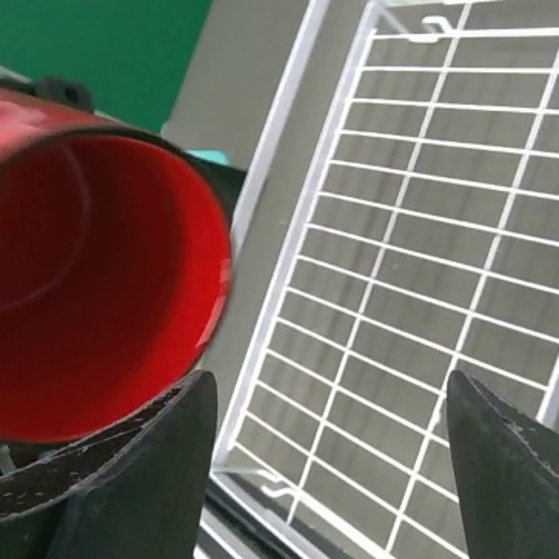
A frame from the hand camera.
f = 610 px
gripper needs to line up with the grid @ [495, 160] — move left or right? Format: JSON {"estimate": "right"}
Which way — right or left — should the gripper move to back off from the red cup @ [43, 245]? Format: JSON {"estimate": "right"}
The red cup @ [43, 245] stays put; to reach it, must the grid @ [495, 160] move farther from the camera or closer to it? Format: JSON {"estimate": "closer"}
